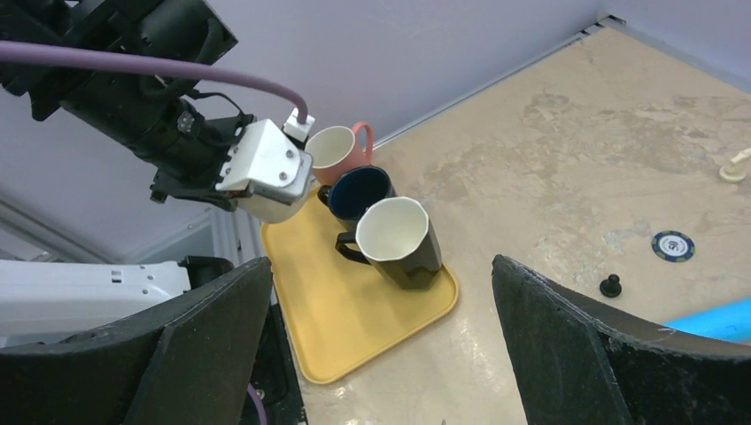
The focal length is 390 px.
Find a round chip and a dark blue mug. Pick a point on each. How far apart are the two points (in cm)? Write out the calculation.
Round chip: pixel (674, 247), depth: about 42.5 cm
Dark blue mug: pixel (363, 186), depth: about 54.8 cm
Difference across the image: about 36.2 cm
Depth difference = 54.8 - 42.5 = 12.3 cm
Total distance = sqrt(difference across the image^2 + depth difference^2) = sqrt(36.2^2 + 12.3^2) = 38.2 cm
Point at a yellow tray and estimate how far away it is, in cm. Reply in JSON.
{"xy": [351, 314], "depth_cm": 50.3}
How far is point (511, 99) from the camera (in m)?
0.64
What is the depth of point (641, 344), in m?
0.07
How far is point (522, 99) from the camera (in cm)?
63.4
